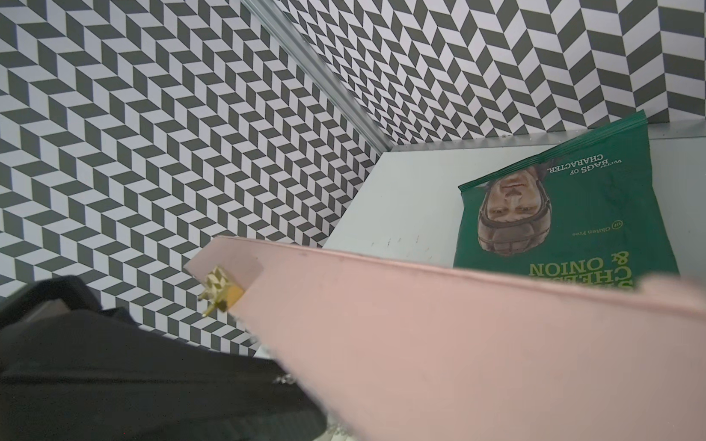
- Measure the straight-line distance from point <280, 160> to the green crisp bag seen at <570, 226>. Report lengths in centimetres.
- 50.2 cm
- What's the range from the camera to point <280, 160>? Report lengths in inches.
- 23.4 in
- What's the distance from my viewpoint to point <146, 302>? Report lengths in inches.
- 20.2 in
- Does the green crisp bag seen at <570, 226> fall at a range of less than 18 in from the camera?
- yes
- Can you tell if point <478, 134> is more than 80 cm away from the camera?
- no
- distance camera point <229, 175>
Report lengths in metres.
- 0.550 m
